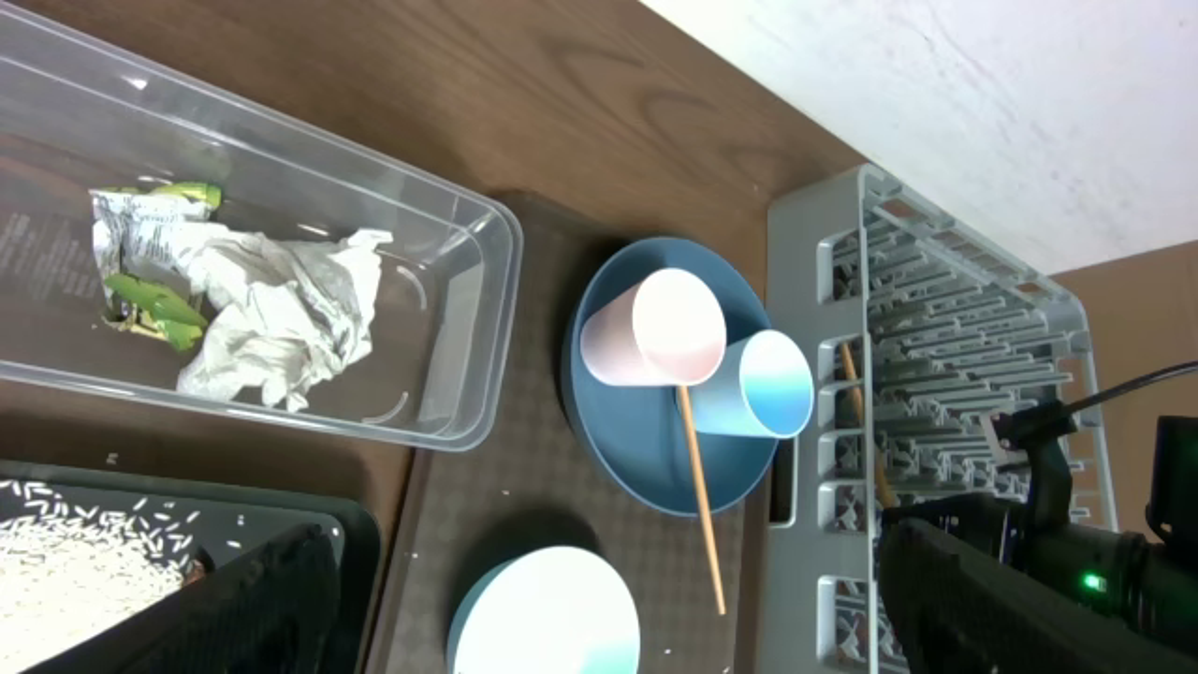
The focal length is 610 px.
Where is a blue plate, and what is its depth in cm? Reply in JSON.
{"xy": [626, 420], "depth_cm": 45.8}
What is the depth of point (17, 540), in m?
0.265
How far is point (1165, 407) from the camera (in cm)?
77.4
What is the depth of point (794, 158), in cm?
64.9
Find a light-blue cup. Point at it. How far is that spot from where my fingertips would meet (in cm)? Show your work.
Where the fingertips would meet: pixel (597, 553), depth ≈ 9.5 cm
Light-blue cup: pixel (768, 409), depth ≈ 44.5 cm
Ahead = object depth − fingertip depth = 44.5 − 9.5 = 35.0 cm
Right of the fingertips ≈ 12.1 cm
Down from the fingertips ≈ 1.8 cm
Total distance = √(ahead² + right² + down²) = √(35.0² + 12.1² + 1.8²) = 37.1 cm
